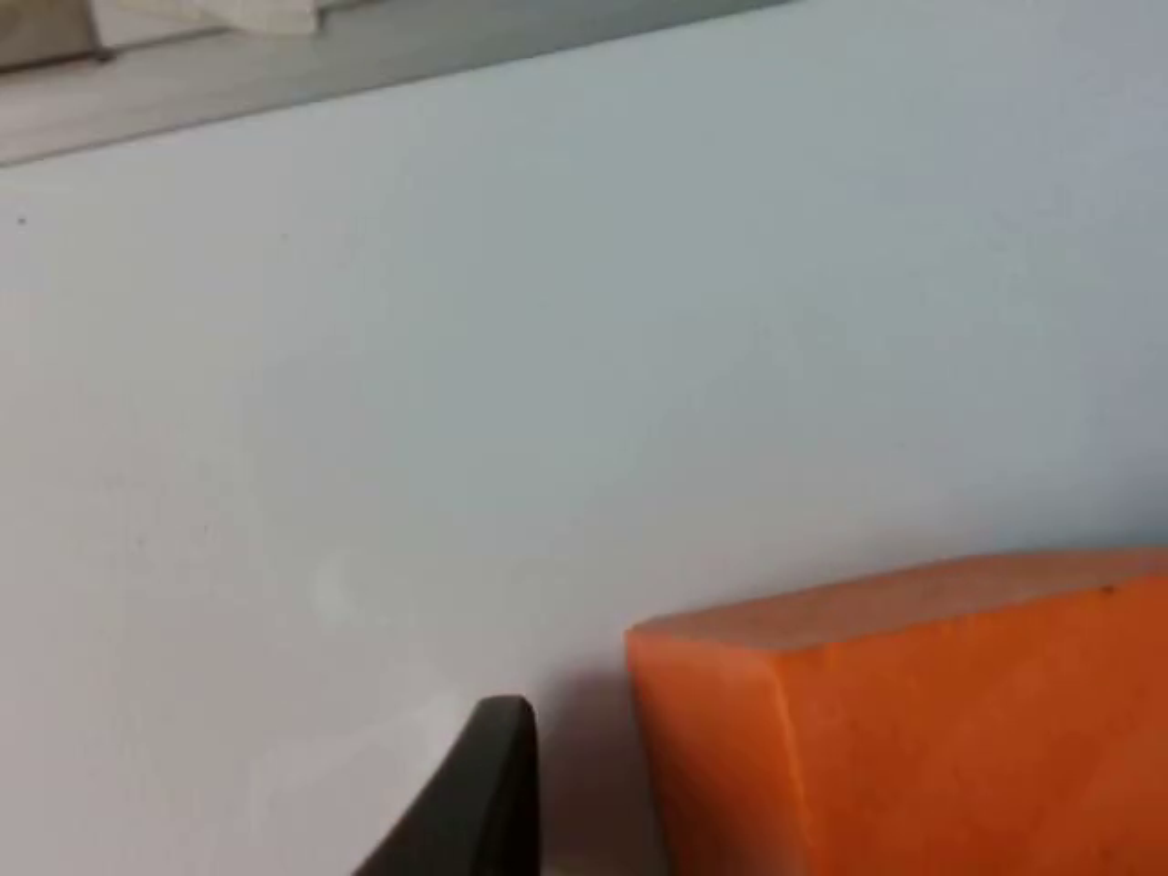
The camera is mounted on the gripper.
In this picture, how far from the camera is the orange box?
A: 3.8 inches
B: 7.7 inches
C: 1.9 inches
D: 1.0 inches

A: 3.8 inches

